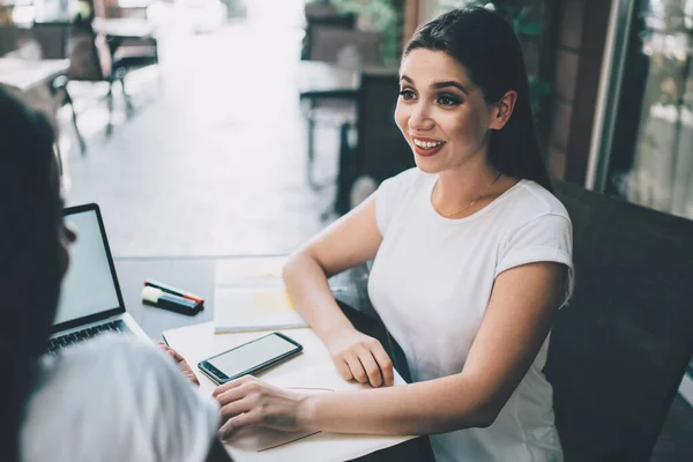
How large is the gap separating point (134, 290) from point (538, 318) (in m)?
0.80

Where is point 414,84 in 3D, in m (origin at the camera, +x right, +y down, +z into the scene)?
(0.12, -0.26, 1.08)

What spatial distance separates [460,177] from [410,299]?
0.25 metres

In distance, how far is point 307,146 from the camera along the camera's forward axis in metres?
4.75

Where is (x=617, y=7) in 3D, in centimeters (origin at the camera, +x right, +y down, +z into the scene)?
(102, -84, 230)

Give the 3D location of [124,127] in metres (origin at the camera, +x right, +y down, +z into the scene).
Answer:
(-2.00, -0.93, 5.48)

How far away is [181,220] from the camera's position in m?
3.66

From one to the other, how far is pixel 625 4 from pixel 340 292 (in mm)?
1743

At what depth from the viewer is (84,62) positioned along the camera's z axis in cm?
497

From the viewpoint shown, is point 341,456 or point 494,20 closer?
point 341,456

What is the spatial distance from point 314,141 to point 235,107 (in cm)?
143

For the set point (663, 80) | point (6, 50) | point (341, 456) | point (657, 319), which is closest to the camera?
point (341, 456)

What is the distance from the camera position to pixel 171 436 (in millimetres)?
472

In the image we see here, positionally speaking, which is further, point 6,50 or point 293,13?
point 293,13

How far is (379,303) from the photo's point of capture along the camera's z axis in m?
1.20

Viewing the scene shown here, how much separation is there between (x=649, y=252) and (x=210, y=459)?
2.86 ft

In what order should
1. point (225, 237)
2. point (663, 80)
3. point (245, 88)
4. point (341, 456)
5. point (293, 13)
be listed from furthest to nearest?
point (293, 13) > point (245, 88) > point (225, 237) > point (663, 80) > point (341, 456)

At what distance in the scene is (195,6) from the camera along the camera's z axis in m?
10.8

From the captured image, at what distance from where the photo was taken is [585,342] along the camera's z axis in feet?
3.86

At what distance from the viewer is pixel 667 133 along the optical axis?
221 cm

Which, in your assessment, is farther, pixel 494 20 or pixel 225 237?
pixel 225 237

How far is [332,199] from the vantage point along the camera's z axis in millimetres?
3967

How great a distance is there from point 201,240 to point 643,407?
270 cm
